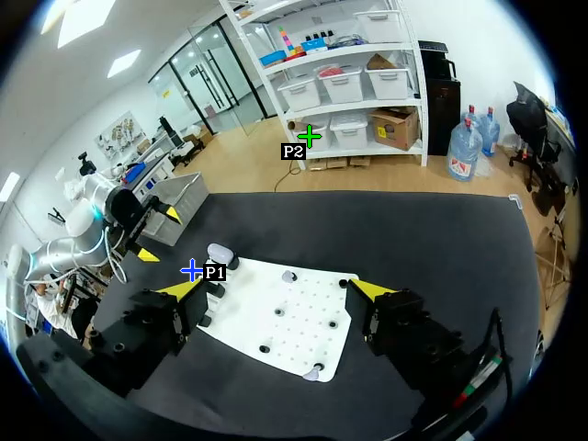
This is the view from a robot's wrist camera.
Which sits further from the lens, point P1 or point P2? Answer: Point P2.
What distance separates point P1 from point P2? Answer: 148.3 cm.
